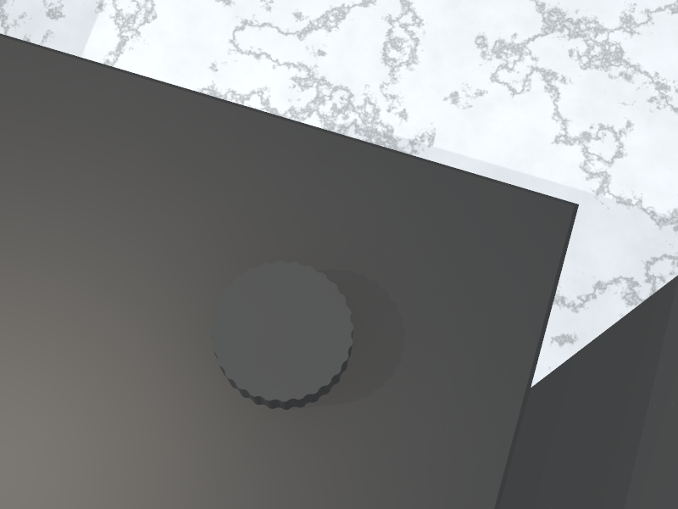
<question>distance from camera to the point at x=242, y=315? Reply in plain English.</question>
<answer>From the viewpoint of this photo, the point at x=242, y=315 is 41.7 cm away.</answer>
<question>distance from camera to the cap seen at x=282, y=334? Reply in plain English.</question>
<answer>From the viewpoint of this photo, the cap seen at x=282, y=334 is 41.6 cm away.</answer>
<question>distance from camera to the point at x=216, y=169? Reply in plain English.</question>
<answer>From the viewpoint of this photo, the point at x=216, y=169 is 45.8 cm away.</answer>
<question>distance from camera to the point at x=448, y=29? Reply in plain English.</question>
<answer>From the viewpoint of this photo, the point at x=448, y=29 is 132.5 cm away.</answer>
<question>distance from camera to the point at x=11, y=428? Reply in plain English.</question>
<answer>From the viewpoint of this photo, the point at x=11, y=428 is 42.9 cm away.</answer>
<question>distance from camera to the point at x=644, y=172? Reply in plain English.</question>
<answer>From the viewpoint of this photo, the point at x=644, y=172 is 128.1 cm away.</answer>
